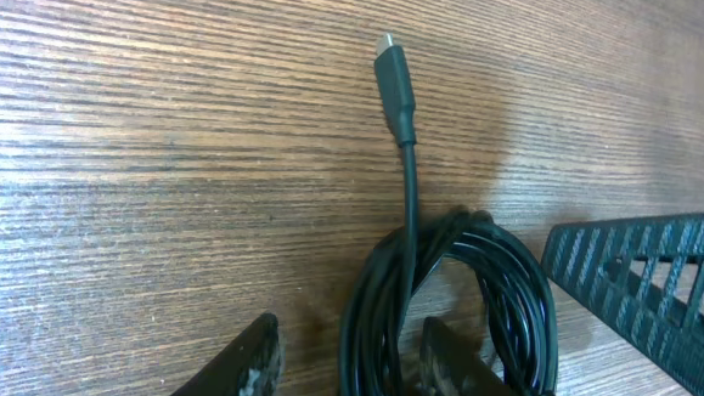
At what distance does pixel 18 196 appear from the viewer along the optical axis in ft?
0.320

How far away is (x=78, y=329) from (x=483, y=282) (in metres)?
0.135

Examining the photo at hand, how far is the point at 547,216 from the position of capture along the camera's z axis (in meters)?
0.185

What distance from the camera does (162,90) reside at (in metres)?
0.113

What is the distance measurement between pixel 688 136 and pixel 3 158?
13.55 inches

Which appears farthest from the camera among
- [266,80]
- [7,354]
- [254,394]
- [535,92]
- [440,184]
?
[535,92]

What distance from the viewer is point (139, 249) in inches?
4.28

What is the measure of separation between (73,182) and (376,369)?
0.326ft

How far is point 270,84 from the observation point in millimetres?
129

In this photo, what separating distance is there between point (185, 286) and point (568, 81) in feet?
0.652

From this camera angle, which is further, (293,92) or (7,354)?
(293,92)

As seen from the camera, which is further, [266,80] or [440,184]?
[440,184]

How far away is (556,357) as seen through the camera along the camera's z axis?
0.148m

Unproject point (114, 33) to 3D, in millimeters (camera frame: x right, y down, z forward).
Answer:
(-66, -46, 109)

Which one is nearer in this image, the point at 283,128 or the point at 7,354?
the point at 7,354

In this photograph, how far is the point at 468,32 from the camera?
0.555ft

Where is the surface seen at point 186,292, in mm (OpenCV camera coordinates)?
(-48, 27, 114)

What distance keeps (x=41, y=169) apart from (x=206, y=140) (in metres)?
0.041

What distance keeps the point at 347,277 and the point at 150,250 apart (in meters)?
0.062

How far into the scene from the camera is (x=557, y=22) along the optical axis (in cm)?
19.7

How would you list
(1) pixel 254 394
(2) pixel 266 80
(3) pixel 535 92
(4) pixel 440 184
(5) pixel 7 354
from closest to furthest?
(1) pixel 254 394 → (5) pixel 7 354 → (2) pixel 266 80 → (4) pixel 440 184 → (3) pixel 535 92

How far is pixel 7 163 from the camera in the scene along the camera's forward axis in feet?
0.318

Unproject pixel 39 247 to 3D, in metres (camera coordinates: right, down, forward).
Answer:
(-0.079, 0.012, 0.099)
